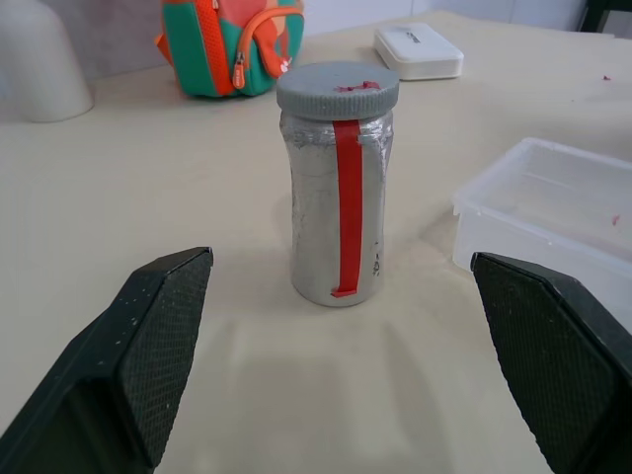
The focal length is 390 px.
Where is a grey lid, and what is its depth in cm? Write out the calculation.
Location: (321, 91)
Edges: (276, 91), (398, 91)
Apparent size = 398 - 276 = 122 px
Actual size ≈ 5.0 cm
Distance = focal length * actual size / apparent size = 390 * 5.0 / 122 = 16.0 cm
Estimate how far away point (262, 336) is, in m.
0.190
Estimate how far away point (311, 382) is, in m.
0.170
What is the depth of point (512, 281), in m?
0.083
